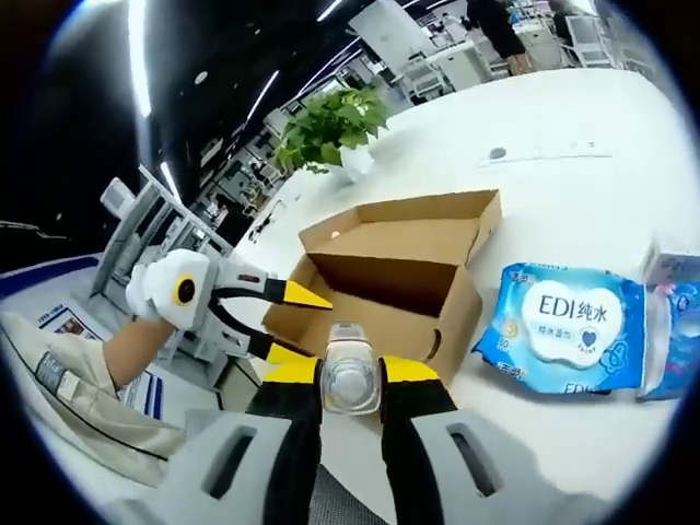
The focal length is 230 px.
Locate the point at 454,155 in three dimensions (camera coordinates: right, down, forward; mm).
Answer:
(236, -234, 449)

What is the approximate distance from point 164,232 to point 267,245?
10.701 ft

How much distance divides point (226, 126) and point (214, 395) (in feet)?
17.819

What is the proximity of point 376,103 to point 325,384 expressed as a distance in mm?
772

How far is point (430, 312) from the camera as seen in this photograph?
0.900 ft

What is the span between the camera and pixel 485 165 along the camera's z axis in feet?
1.188

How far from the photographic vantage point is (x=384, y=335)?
11.82 inches

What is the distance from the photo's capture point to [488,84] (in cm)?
57.5

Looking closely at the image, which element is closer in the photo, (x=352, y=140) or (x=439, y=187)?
(x=439, y=187)

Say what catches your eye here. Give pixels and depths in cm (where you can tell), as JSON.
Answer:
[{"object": "potted plant", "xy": [328, 125], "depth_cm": 56.1}, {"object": "table", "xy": [569, 165]}]

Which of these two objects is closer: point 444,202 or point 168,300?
point 168,300

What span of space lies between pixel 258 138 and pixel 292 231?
236.19 inches

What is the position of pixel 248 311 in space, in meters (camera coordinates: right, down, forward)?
(-0.325, 0.168, 0.674)

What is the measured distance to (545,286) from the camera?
0.156 meters

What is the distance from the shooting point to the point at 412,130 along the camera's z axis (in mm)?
705

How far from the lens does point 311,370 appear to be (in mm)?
91

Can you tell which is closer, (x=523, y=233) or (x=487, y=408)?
(x=487, y=408)

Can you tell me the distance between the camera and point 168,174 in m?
3.431
